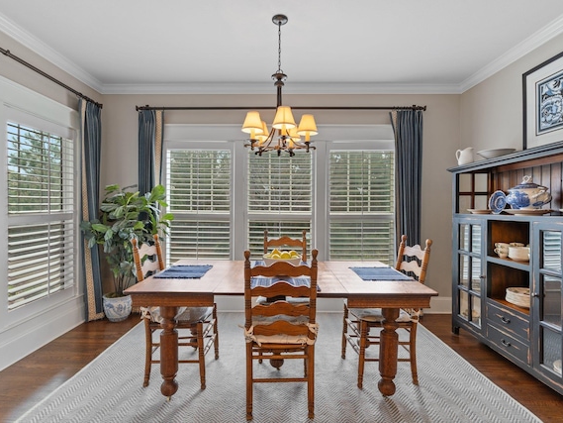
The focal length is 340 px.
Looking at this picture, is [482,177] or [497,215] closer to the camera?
[497,215]

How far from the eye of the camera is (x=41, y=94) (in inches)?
123

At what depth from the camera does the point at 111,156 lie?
414 centimetres

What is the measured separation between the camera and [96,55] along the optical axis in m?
3.33

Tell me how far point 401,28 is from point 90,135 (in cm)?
328

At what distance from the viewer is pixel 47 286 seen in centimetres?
325

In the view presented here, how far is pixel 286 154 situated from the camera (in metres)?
4.09

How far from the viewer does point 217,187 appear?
13.6ft

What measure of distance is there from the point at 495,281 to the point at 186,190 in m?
3.32

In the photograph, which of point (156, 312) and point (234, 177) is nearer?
point (156, 312)

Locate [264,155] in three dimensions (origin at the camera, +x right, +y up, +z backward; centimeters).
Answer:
(-20, 68, -411)

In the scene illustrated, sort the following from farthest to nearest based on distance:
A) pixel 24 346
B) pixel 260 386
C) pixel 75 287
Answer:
pixel 75 287 > pixel 24 346 > pixel 260 386

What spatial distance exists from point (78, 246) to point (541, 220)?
13.8ft

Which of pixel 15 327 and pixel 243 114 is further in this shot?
pixel 243 114

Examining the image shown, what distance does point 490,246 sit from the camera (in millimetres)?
2942

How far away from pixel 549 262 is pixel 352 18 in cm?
224

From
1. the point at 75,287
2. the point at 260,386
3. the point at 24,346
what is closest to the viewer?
the point at 260,386

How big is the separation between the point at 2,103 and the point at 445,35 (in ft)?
11.9

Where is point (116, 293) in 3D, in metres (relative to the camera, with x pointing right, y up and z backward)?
(-1.86, -0.92, -3.85)

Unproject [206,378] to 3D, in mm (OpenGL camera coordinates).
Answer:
(-554, -1230, -2523)

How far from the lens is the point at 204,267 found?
2.83 meters

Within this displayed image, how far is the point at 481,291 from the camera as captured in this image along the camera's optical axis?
3.02 metres

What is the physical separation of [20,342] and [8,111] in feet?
6.24
